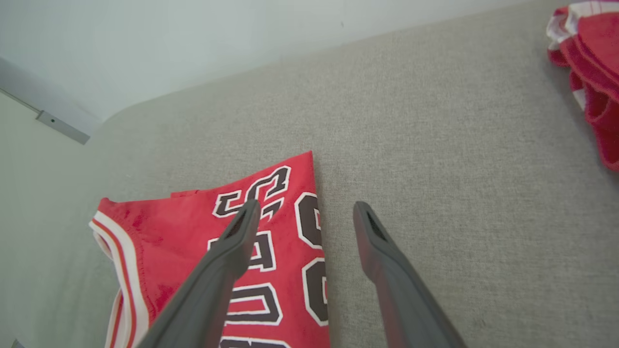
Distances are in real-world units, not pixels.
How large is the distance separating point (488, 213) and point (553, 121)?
89 mm

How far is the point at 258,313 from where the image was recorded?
0.14m

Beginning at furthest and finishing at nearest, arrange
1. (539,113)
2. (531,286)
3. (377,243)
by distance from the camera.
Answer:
(539,113) > (531,286) > (377,243)

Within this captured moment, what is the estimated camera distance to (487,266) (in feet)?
0.47

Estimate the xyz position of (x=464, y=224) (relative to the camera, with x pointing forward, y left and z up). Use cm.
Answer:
(15.5, -10.4, -3.4)

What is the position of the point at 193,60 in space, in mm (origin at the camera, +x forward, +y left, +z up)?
(679, 334, 332)

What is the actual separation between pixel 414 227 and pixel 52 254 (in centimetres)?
54.8

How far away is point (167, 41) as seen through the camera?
63.2 centimetres

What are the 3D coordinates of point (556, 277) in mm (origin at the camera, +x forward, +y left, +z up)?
(128, -142, -59)

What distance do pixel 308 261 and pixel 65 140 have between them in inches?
47.37

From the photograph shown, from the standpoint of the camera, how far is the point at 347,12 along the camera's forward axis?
19.52 inches

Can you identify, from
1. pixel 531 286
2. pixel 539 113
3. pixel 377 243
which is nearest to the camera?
pixel 377 243

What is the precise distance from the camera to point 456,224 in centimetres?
15.7

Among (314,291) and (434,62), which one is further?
(434,62)

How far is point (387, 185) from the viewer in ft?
0.61

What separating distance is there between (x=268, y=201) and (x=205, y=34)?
0.60 m

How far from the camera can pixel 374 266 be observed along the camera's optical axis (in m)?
0.08

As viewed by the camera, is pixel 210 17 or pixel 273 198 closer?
pixel 273 198

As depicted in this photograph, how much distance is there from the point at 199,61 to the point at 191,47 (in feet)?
0.14

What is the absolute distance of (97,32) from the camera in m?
0.63

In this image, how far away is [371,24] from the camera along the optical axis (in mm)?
508

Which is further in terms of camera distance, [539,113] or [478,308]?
[539,113]

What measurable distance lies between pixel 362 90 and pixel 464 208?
0.15 metres
